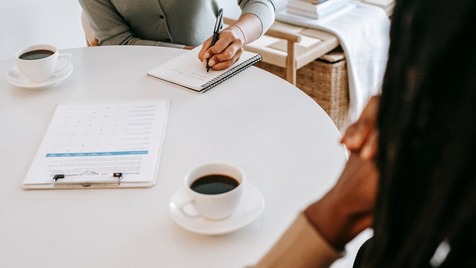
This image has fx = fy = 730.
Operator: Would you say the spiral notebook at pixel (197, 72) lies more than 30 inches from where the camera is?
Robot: yes
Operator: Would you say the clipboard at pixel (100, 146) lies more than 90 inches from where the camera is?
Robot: no
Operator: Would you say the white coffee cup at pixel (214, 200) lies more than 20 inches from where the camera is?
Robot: yes
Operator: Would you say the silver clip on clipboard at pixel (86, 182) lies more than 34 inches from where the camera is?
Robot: yes
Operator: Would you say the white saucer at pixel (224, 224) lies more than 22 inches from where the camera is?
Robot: yes
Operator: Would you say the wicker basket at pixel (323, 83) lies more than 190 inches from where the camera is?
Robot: no
